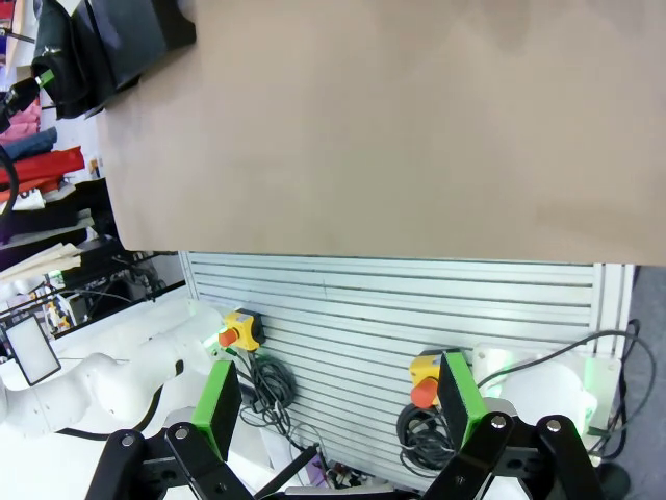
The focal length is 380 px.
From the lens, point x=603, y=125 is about 26.9 centimeters away.
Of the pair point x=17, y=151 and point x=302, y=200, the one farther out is point x=17, y=151.
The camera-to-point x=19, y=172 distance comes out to 133.2 centimeters.
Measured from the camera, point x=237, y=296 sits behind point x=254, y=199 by 35.3 centimeters.
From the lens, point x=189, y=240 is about 71.1 centimeters away.
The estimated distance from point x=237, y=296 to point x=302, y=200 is 48.3 centimeters.
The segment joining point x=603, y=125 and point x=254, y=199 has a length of 47.0 centimeters.
